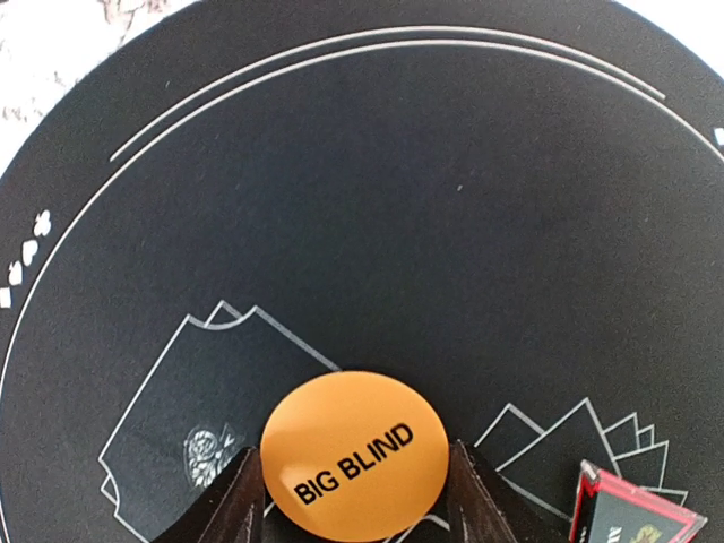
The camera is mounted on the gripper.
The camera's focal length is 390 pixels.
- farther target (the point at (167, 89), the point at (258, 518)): point at (167, 89)
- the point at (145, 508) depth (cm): 9
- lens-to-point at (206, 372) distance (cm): 10
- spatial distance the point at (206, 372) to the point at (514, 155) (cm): 11
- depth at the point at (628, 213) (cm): 10
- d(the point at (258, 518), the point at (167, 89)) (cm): 13
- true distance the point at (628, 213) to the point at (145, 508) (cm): 18
